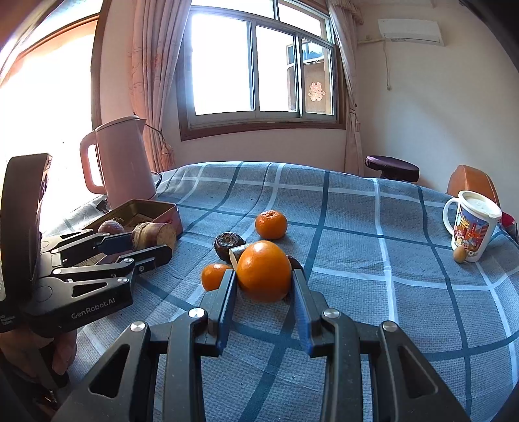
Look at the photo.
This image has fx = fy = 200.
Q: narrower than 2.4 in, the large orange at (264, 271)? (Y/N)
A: Y.
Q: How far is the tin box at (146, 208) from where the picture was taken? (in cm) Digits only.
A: 35.1
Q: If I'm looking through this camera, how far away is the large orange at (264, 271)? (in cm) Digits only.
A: 10.8
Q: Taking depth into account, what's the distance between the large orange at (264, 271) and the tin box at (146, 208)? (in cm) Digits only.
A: 34.1
